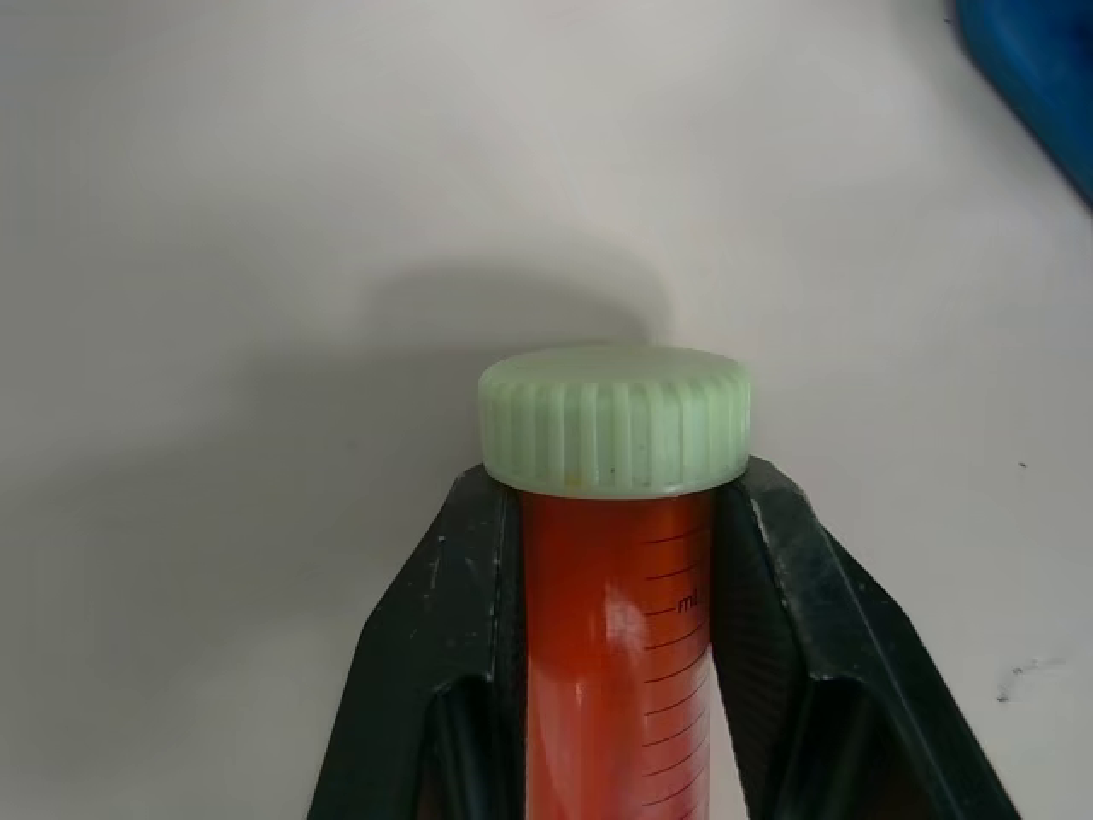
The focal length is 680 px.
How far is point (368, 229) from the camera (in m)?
0.094
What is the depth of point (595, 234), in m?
0.098
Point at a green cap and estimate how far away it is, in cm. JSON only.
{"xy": [583, 422], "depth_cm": 7.2}
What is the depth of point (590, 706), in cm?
8.7
